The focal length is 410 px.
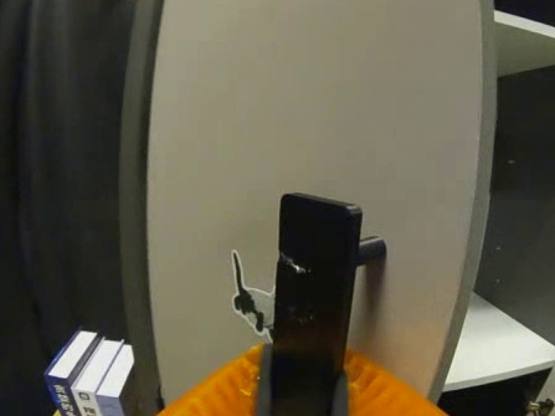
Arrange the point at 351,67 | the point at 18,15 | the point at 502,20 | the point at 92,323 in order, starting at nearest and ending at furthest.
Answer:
the point at 351,67, the point at 502,20, the point at 18,15, the point at 92,323

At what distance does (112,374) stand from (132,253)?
12.81 inches

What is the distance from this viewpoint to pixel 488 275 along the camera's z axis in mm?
600

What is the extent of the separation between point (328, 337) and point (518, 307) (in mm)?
533

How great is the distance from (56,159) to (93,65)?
0.23 meters

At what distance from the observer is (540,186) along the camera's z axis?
47.7 centimetres

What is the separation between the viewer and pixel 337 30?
5.55 inches

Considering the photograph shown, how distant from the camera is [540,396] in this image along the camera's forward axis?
39.6 cm

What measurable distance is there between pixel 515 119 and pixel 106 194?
754mm

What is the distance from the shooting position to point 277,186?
172mm

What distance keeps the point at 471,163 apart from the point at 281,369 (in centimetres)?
10.1

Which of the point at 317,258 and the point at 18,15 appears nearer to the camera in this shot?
the point at 317,258

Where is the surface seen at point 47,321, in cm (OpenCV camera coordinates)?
(-52.3, 30.2, 76.7)

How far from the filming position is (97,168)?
2.357 feet

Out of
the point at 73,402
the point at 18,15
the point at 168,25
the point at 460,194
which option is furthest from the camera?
the point at 18,15

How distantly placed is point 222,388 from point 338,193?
90mm

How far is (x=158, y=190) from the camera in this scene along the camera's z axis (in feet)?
0.90

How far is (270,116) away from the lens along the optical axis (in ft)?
0.56

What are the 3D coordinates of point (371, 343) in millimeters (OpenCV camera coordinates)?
(34, 58, 137)

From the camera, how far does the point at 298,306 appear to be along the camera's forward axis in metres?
0.12

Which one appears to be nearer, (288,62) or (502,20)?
(288,62)

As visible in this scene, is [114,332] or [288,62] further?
[114,332]

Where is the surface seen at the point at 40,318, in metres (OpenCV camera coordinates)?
(-0.541, 0.298, 0.763)
